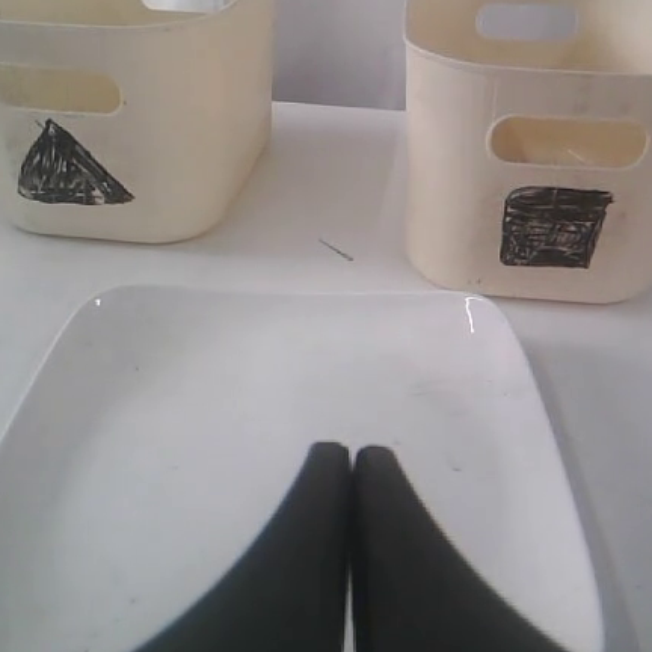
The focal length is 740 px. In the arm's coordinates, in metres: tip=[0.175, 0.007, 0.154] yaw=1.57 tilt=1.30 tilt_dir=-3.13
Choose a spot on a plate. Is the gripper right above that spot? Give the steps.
Plate: at (248, 400)
Going straight down, the gripper lands: below the image
Error right in the image ≈ -0.056 m
Error up in the image ≈ 0.207 m
Image right, in the arm's axes = (cos(yaw), sin(yaw)) = (cos(1.57), sin(1.57)) = (0.001, 1.000)
Image up, in the arm's axes = (-sin(yaw), cos(yaw)) = (-1.000, 0.001)
Move = error right · image right + error up · image up = -0.056 · (0.001, 1.000) + 0.207 · (-1.000, 0.001) = (-0.207, -0.056) m
Goal = tip + move = (0.175, 0.007) + (-0.207, -0.056) = (-0.032, -0.049) m
Length of the move = √((-0.207)² + (-0.056)²) = 0.214 m
Lined up (within 0.02 m)? 0.214 ≥ 0.02, so no
